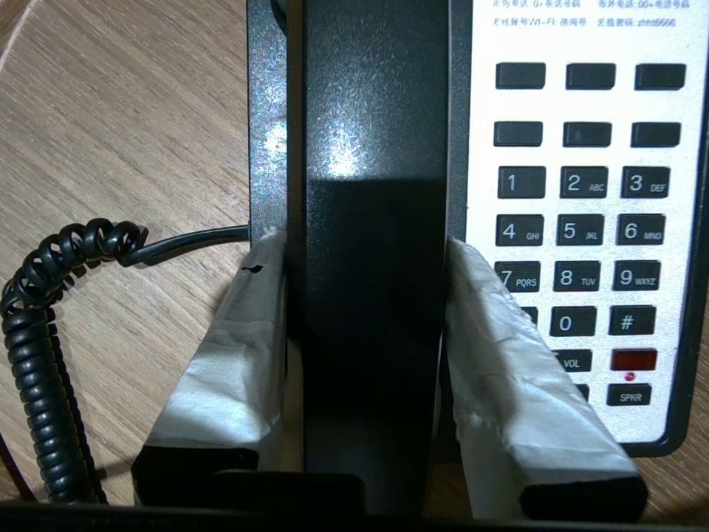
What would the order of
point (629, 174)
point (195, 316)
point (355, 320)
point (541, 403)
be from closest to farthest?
point (541, 403), point (355, 320), point (629, 174), point (195, 316)

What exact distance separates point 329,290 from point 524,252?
8.9 cm

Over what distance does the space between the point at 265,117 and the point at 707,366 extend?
0.217 m

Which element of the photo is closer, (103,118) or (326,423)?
(326,423)

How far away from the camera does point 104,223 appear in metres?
0.179

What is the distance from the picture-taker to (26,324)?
0.172 meters

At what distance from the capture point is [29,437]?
0.182m

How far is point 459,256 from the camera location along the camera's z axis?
0.099 m

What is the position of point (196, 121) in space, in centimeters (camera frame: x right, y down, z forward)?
(-6.3, -5.8, 19.1)

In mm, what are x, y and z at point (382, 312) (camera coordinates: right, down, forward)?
(5, 9, 90)

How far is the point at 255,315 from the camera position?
0.257 feet

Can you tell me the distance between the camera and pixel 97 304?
18.6 cm

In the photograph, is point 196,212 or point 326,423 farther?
point 196,212

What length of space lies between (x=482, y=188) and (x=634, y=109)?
5.2 centimetres

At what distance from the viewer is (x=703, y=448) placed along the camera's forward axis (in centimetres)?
22.6

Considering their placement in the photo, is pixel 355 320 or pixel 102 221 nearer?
pixel 355 320

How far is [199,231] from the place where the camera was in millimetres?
186

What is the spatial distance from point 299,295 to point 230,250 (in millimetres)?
110

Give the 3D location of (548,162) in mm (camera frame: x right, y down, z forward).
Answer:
(59, -32, 153)

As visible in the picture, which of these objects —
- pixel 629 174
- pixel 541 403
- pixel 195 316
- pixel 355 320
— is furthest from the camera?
pixel 195 316

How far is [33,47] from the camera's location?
0.602ft

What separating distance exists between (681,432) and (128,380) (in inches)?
8.11

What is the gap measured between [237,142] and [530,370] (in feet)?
0.509
